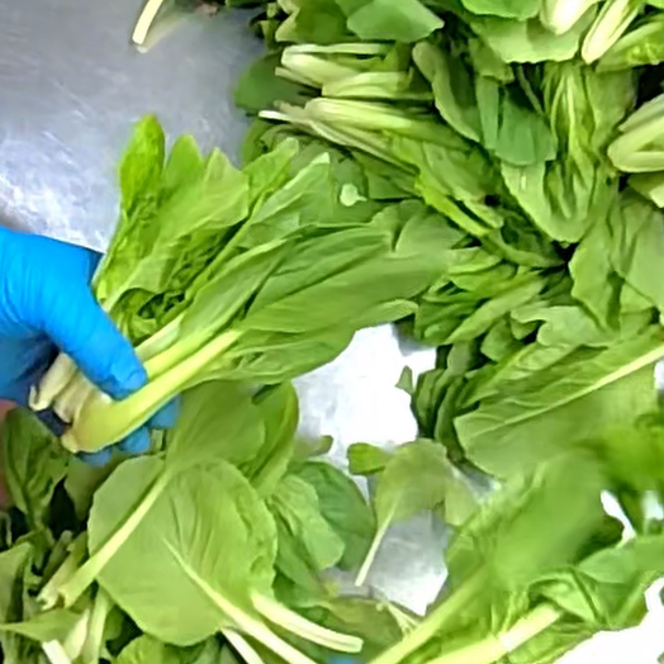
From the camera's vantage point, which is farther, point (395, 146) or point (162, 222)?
point (395, 146)

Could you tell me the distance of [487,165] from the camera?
18.63 inches

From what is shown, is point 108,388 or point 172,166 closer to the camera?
point 108,388

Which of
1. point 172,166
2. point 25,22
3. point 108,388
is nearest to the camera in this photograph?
point 108,388

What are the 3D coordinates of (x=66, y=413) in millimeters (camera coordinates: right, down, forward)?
(-122, 36, 388)

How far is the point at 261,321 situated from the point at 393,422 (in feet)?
0.647

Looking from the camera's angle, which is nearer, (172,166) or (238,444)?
(172,166)

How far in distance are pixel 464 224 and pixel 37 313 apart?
0.247 m

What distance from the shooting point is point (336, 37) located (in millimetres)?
485

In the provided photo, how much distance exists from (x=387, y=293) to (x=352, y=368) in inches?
7.13

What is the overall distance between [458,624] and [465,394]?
15.1 centimetres

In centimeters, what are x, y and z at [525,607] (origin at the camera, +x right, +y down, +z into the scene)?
(7.5, 10.7, 37.3)

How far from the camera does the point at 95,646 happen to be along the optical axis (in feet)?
1.456

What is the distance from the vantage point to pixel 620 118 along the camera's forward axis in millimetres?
458

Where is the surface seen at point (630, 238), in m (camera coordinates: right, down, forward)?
(0.169, -0.056, 0.498)

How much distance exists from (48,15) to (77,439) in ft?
1.079

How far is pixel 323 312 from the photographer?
350mm

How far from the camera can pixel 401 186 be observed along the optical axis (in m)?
0.510

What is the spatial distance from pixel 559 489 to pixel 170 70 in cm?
35.8

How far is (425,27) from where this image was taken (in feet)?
1.270

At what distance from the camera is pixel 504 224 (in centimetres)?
50.6

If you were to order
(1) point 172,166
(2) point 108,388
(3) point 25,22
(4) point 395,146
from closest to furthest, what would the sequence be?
(2) point 108,388 → (1) point 172,166 → (4) point 395,146 → (3) point 25,22

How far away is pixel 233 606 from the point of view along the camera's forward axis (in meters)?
0.457
